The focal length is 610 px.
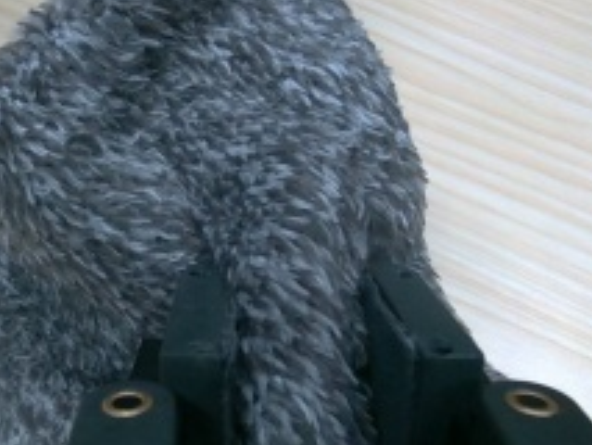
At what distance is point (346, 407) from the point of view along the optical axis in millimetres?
85

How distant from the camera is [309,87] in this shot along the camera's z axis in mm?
126

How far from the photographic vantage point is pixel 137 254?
0.098 meters

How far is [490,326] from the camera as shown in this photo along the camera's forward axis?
0.181 metres

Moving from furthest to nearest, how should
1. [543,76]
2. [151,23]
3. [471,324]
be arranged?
[543,76] → [471,324] → [151,23]

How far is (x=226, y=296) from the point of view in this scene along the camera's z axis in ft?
0.300

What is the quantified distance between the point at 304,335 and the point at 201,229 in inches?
1.13

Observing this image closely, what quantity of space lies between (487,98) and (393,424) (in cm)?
17.9

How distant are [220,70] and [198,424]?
7.8cm

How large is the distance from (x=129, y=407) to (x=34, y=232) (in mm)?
49

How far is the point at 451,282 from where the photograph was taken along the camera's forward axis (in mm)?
187

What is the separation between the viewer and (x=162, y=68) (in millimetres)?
130

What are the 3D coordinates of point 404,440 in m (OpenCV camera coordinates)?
(0.014, 0.028, 0.077)

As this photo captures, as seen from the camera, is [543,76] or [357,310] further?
[543,76]

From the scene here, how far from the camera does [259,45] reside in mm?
132

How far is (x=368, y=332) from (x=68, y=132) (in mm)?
68

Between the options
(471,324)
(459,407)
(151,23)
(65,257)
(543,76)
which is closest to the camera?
(459,407)

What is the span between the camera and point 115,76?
0.409ft

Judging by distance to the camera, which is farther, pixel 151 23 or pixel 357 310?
pixel 151 23

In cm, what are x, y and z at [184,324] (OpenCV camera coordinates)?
(-1.5, 1.4, 8.0)

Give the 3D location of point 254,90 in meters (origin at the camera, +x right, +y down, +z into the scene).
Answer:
(-0.009, -0.026, 0.124)

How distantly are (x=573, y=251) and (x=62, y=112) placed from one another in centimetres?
16.2
